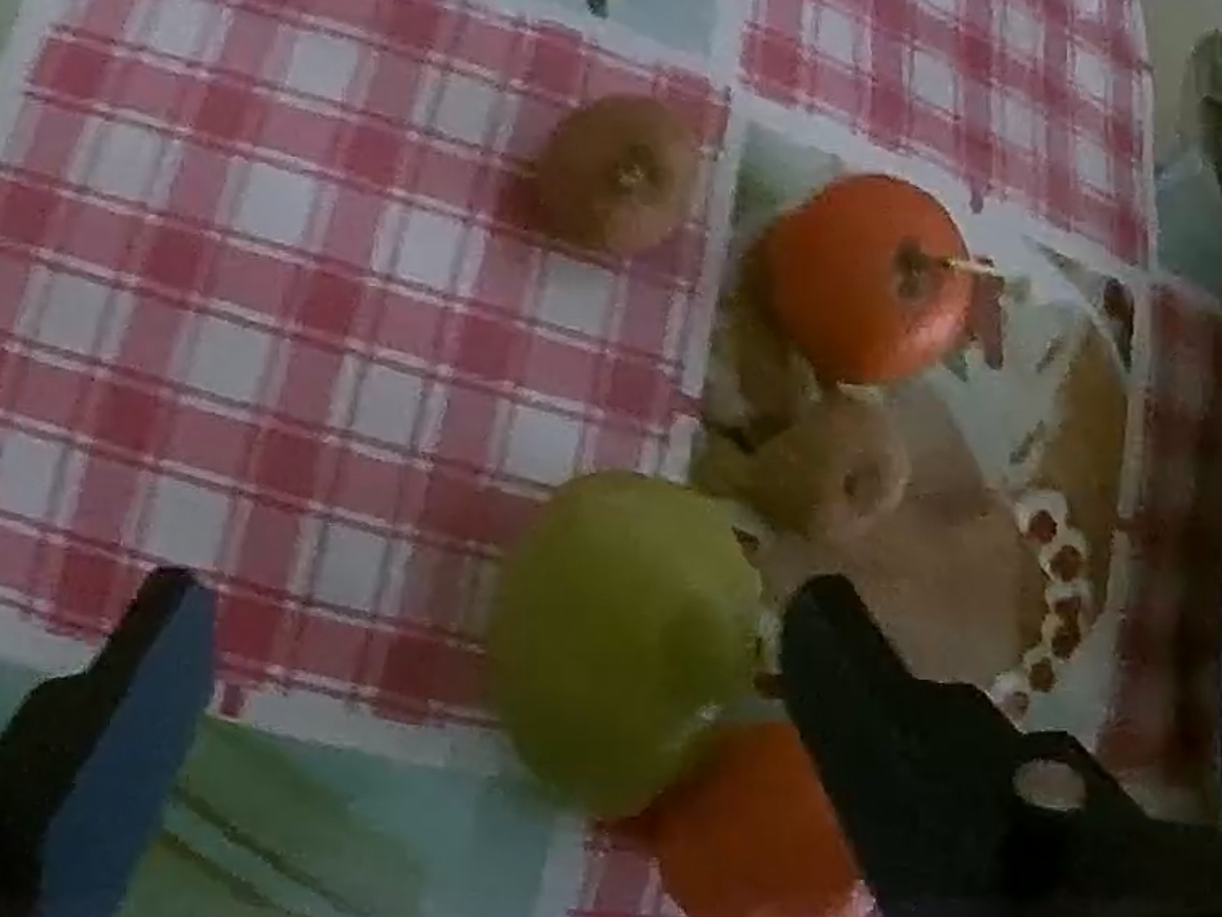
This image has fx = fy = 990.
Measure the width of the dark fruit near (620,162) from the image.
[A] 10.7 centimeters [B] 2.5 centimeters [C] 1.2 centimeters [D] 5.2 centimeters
B
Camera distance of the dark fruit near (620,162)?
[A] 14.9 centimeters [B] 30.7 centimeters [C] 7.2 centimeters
A
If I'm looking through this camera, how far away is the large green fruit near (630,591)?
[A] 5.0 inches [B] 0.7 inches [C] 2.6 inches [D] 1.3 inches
A
